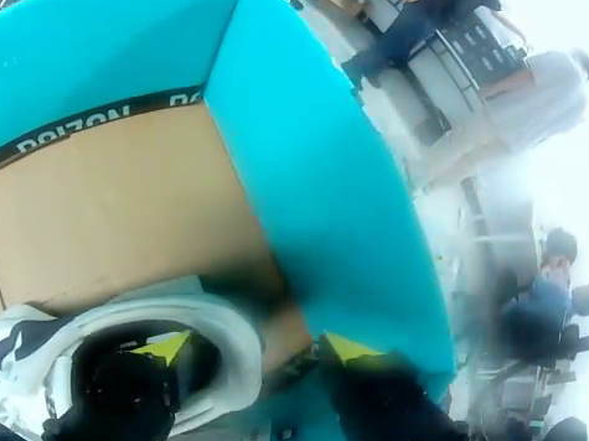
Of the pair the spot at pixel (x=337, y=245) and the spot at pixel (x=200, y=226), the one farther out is the spot at pixel (x=200, y=226).
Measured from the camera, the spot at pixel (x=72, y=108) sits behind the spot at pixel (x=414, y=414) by 8.4 centimeters.
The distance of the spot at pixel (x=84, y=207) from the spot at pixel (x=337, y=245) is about 20.1 centimeters.
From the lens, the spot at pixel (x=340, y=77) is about 11.7 centimeters away.
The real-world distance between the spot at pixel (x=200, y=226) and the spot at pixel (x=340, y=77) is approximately 16.0 centimeters.
